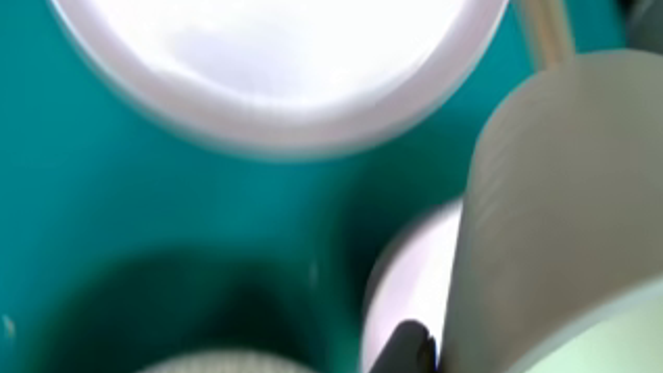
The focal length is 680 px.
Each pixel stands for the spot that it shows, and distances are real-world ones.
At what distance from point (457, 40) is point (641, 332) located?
193 mm

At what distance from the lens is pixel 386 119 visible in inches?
11.65

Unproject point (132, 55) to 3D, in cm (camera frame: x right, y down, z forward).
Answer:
(-7.6, -5.2, 27.5)

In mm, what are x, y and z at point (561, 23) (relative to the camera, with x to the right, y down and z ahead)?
(110, -78, 308)

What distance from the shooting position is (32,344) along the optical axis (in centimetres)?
28.5

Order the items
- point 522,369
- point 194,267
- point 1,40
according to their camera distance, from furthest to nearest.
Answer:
point 194,267 → point 1,40 → point 522,369

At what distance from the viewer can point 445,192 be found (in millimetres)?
311

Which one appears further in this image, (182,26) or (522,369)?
(182,26)

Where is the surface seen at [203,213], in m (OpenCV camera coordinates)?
(-0.051, 0.010, 0.291)

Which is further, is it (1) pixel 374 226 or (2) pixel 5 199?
(1) pixel 374 226

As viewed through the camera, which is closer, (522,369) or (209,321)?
(522,369)

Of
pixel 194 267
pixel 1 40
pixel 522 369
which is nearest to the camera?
pixel 522 369

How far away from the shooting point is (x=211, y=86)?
0.928ft

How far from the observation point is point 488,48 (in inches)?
11.98

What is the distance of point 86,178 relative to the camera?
28.1 centimetres

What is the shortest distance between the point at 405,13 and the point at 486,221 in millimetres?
214

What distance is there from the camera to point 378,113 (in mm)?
296

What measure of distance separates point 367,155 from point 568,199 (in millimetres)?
217

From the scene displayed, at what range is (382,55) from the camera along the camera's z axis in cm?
29.5

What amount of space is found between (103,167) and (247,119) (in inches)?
2.25

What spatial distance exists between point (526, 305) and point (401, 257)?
0.702 feet

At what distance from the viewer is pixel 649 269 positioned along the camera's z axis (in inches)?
2.56

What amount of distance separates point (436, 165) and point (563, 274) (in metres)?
0.24
